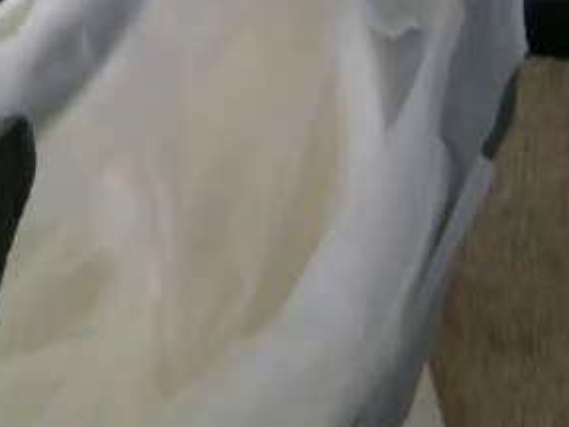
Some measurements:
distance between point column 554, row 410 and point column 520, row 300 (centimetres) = 6
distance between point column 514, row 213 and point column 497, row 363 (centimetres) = 8
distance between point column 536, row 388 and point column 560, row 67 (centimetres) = 19
